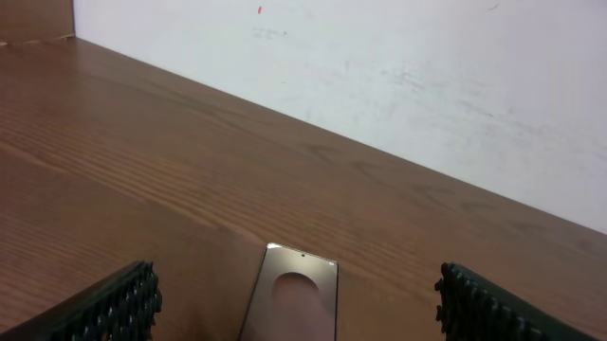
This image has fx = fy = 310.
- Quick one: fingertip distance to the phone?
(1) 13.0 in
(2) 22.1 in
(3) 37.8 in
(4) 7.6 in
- 4
